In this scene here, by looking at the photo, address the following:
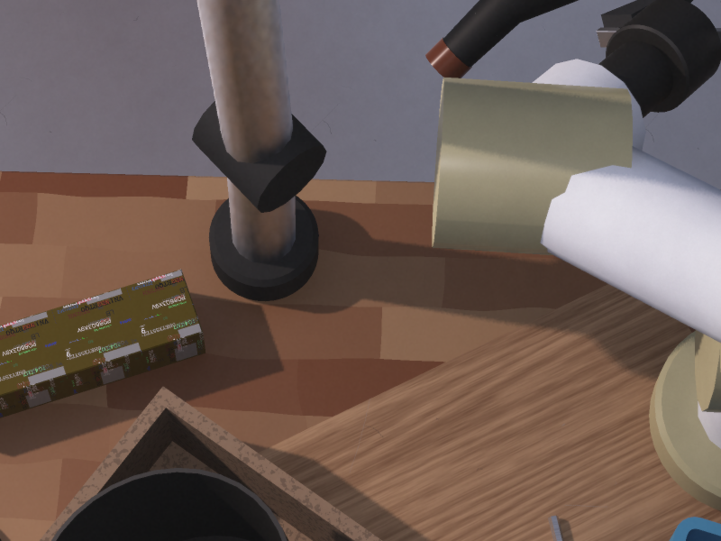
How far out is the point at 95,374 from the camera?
1.50 meters

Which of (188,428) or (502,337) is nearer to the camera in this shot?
(188,428)

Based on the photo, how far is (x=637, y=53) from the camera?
4.573 feet

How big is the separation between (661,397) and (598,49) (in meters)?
0.88

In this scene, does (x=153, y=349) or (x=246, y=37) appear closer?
(x=246, y=37)

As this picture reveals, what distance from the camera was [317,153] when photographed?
1.39 m

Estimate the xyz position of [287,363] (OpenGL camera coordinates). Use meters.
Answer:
(-0.051, -0.065, -1.534)

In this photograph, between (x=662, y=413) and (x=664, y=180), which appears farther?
(x=662, y=413)

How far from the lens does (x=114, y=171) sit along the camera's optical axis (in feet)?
7.36

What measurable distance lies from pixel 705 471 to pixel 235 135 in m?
0.40

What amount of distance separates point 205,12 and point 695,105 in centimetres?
117.6

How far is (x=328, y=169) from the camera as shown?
2.25 m

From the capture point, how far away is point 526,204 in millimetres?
1290

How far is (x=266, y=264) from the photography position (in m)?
1.52

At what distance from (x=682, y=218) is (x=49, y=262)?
50.3 centimetres

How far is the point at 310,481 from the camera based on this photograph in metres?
1.50

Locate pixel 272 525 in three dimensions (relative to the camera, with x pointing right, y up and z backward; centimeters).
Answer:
(-5.5, -16.0, -137.9)

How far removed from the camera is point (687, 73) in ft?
4.60

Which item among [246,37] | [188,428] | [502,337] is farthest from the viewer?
[502,337]

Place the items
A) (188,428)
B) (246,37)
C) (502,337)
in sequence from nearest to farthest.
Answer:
(246,37)
(188,428)
(502,337)

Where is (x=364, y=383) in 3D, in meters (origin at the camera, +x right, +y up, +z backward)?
(0.003, -0.079, -1.529)

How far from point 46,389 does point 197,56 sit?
0.86m

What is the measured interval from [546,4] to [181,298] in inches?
12.77
